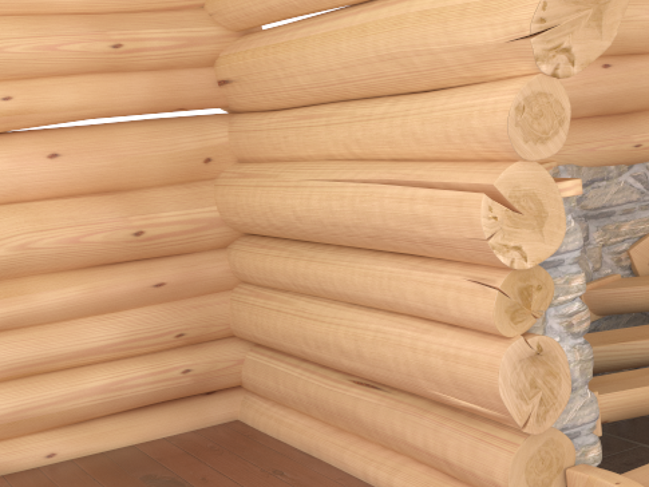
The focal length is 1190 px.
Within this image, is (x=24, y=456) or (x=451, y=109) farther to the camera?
(x=24, y=456)

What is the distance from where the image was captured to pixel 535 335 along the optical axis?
5.03m

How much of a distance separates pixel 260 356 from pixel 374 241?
2031 millimetres

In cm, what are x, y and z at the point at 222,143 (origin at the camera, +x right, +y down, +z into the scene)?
(-65, -64, 768)

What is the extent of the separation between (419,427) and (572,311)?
1029mm

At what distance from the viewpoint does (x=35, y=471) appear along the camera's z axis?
7.21 meters

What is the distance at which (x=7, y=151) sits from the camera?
717 cm

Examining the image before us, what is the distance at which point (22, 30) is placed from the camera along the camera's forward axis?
7.07 m

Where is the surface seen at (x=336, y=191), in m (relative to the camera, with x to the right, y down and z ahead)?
(0.06, -0.26, 6.03)

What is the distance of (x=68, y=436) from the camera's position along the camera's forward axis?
7405 mm

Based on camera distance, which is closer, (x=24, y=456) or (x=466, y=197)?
(x=466, y=197)

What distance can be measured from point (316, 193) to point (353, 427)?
4.18 ft

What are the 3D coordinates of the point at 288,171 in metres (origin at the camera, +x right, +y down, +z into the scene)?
(-0.20, -0.41, 6.77)

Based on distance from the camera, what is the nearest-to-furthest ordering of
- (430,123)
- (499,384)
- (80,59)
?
(499,384) < (430,123) < (80,59)

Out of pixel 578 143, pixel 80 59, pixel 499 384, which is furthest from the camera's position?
pixel 80 59

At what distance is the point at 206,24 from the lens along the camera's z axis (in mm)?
7533

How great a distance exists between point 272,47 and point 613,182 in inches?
84.1

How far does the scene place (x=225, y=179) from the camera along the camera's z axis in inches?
298

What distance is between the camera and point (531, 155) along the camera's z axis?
4899mm

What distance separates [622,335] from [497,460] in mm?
1501

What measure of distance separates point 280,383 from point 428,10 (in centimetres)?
285

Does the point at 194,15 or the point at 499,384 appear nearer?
the point at 499,384

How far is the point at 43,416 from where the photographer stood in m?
7.30
